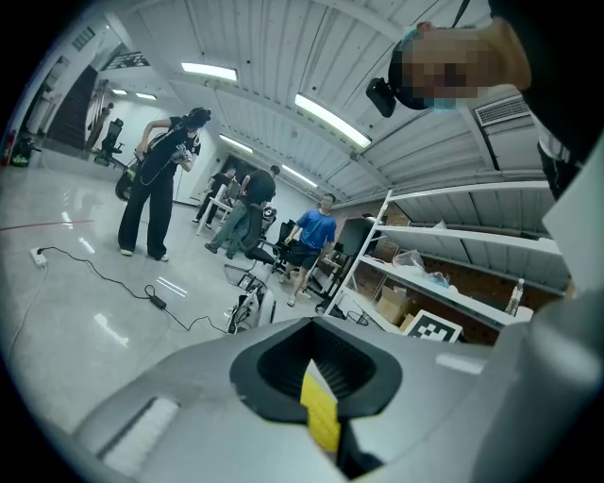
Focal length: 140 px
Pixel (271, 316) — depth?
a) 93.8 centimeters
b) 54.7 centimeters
a
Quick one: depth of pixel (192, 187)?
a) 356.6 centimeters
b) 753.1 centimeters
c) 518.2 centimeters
a
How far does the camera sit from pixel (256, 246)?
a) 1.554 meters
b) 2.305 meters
a
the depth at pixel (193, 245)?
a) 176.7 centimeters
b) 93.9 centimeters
a
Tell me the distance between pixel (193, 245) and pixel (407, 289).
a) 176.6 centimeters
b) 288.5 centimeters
b
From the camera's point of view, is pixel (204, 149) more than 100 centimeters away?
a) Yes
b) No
a
